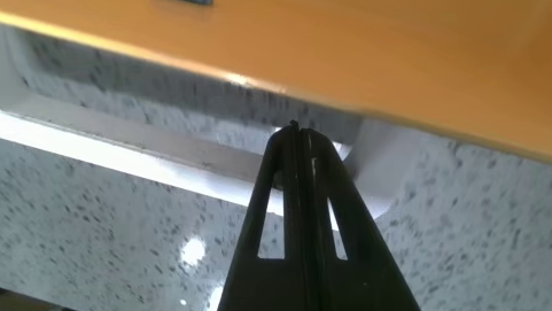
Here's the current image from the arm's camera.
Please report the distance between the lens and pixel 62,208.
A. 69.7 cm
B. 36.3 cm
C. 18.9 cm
C. 18.9 cm
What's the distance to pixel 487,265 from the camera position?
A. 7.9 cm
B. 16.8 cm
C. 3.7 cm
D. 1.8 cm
B. 16.8 cm
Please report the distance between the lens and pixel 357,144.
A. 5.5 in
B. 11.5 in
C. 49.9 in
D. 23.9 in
A. 5.5 in
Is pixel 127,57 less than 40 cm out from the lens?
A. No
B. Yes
B. Yes
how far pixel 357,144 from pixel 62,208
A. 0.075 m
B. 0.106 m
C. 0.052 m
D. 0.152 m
D. 0.152 m
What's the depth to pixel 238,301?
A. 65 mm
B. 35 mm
A. 65 mm
